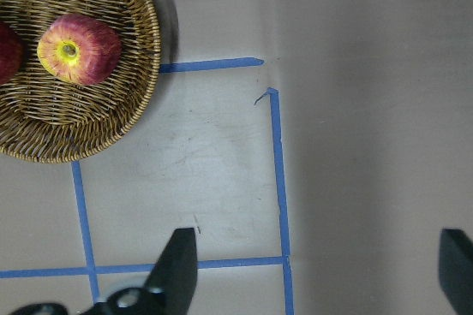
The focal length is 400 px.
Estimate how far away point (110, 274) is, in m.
0.492
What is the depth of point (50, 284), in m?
0.497
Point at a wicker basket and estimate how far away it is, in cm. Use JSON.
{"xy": [51, 122], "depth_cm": 45.3}
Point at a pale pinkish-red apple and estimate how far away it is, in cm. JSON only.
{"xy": [80, 48], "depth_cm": 37.4}
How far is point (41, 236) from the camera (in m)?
0.485
